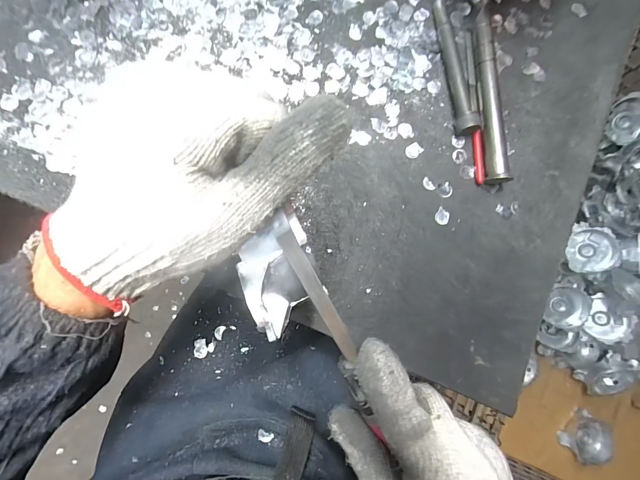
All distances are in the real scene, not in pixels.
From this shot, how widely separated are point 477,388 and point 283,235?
0.264 meters

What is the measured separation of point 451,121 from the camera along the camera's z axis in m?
0.347

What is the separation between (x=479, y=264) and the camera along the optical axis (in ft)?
1.102

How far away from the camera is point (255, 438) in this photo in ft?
1.025

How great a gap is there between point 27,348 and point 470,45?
45.6cm

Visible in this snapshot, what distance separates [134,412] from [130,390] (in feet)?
0.107

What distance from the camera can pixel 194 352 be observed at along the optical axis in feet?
1.128

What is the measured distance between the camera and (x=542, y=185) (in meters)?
0.355

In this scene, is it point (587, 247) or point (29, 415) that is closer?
point (29, 415)

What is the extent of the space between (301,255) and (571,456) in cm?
131.5

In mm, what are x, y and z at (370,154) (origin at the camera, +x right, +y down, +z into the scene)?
(51, -87, 330)

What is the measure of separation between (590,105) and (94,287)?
1.668 feet

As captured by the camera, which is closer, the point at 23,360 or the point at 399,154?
the point at 23,360

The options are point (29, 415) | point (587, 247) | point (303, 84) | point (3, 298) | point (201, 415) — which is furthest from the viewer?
point (587, 247)

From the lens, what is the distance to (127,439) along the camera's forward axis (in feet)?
0.994

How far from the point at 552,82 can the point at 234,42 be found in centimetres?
35.2

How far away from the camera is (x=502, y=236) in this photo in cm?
34.2

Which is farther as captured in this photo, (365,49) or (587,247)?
(587,247)

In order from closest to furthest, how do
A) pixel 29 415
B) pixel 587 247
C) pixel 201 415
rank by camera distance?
pixel 29 415 → pixel 201 415 → pixel 587 247

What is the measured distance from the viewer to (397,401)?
0.175m

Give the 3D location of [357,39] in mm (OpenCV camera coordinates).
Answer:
(40, -213, 343)

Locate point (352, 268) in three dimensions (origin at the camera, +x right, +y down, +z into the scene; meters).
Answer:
(0.031, 0.028, 0.313)

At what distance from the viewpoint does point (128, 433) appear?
0.306m
